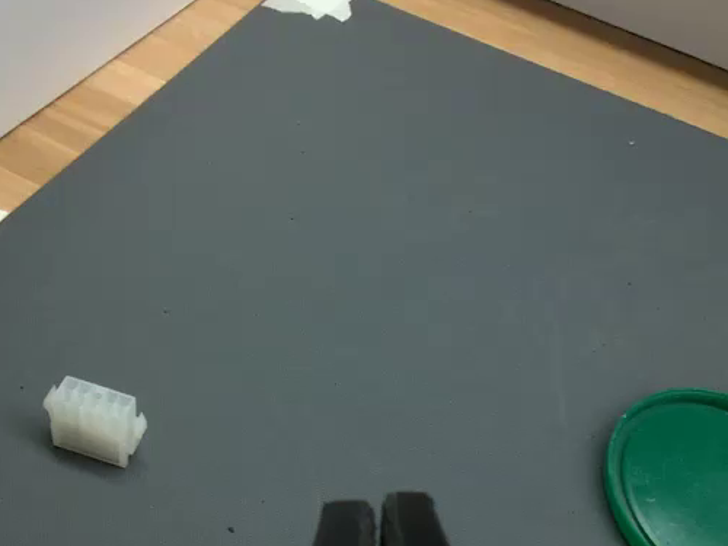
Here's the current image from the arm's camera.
Camera-to-green lid range? Tell me briefly.
Roughly 30.0cm.
From this photo, how wide is the white terminal? Tell me briefly.
The white terminal: about 3.1cm.
How far into the scene is the white terminal, counting from the camera? Tell me briefly.
Somewhere near 26.5cm.
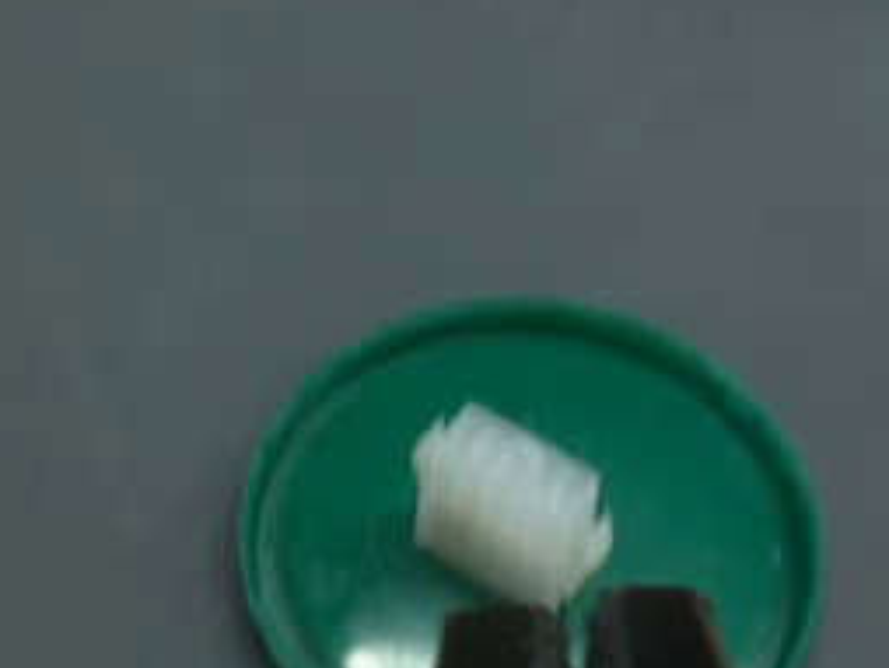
Camera-to-white terminal range? Tell me briefly.
Roughly 30.7cm.
